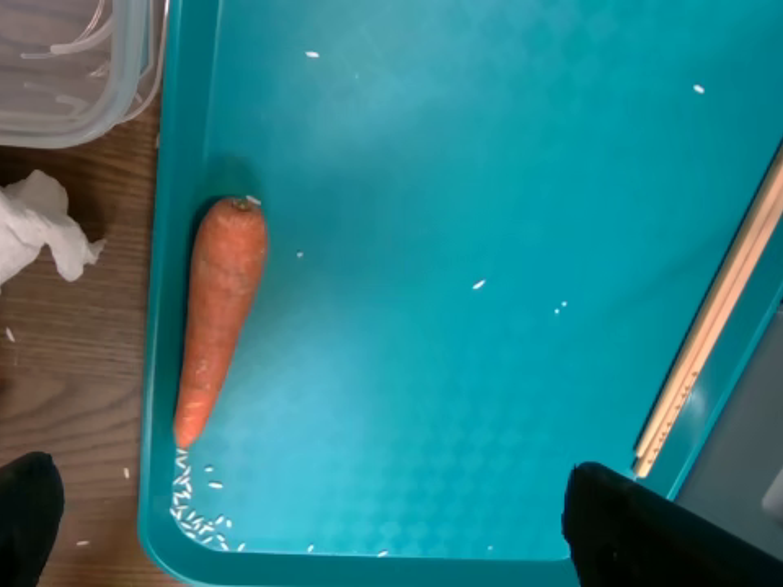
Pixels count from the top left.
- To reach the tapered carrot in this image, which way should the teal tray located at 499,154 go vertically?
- Down
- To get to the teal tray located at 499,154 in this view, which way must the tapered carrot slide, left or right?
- Right
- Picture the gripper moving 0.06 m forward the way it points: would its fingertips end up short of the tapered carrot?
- Yes
